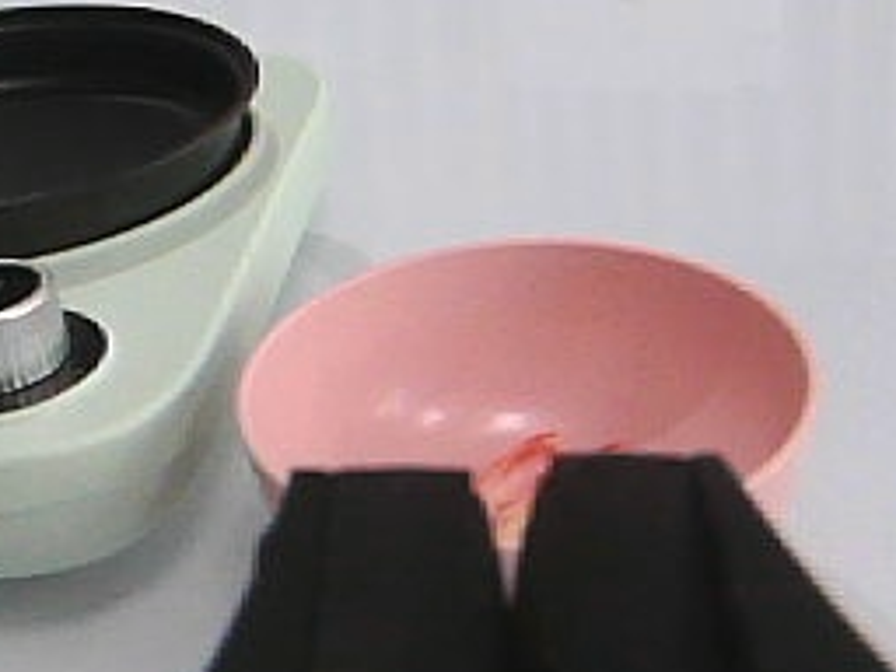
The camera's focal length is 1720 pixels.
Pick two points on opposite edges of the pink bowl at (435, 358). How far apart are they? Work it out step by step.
Actual size ≈ 13.0 cm
Edges: (251, 361), (814, 381)
Size in the image = √((814 - 251)² + (381 - 361)²) = 563 px
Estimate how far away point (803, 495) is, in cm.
44.7
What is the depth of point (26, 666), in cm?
40.0
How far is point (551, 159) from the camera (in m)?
0.654
